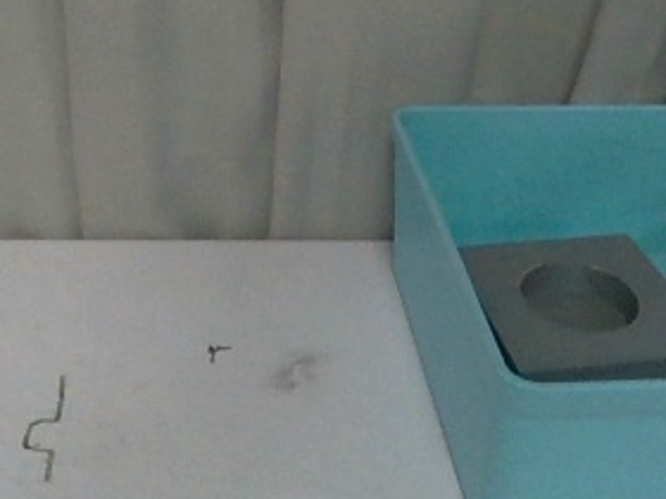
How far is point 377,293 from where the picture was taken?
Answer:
about 22.1 in
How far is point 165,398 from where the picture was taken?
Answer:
about 18.7 in
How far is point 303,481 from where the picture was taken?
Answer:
about 17.2 in
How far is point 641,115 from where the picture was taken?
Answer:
about 21.9 in
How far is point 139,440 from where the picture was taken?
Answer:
about 17.7 in
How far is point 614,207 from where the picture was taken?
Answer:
about 23.1 in
